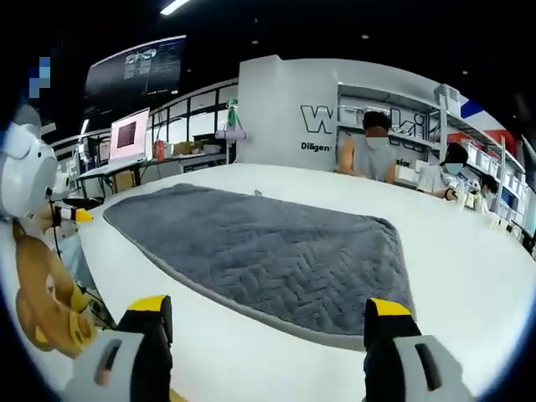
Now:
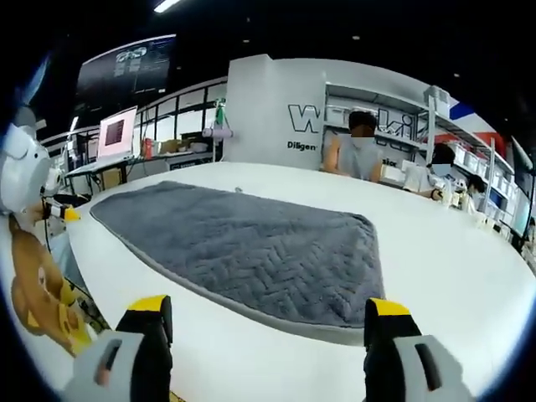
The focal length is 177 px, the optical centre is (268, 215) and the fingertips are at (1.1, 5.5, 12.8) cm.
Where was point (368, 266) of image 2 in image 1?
[396, 272]
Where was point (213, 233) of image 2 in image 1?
[237, 240]
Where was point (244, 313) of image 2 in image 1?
[275, 325]
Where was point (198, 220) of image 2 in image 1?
[220, 226]
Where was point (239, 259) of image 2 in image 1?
[268, 268]
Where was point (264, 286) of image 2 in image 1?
[296, 296]
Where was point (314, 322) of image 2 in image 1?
[350, 332]
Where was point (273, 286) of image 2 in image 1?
[306, 297]
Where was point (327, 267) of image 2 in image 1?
[357, 274]
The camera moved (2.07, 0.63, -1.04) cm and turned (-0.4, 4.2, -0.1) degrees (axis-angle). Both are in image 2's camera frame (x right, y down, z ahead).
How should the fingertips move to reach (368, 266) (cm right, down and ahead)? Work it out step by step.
Match in image 1: (396, 272)
Lens distortion: too large to triangulate
Depth by eye ≈ 20.5 cm
Right of the camera ≈ 13.6 cm
Down from the camera ≈ 6.9 cm
Offset = (right, down, depth) - fingertips = (13.6, 6.9, 20.5) - (1.1, 5.5, 12.8) = (12.5, 1.4, 7.7) cm
Between the fingers? no
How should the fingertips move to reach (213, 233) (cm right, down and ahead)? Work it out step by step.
Match in image 1: (237, 240)
Lens distortion: too large to triangulate
Depth by eye ≈ 27.1 cm
Right of the camera ≈ -8.7 cm
Down from the camera ≈ 2.8 cm
Offset = (right, down, depth) - fingertips = (-8.7, 2.8, 27.1) - (1.1, 5.5, 12.8) = (-9.8, -2.7, 14.3) cm
Between the fingers? no
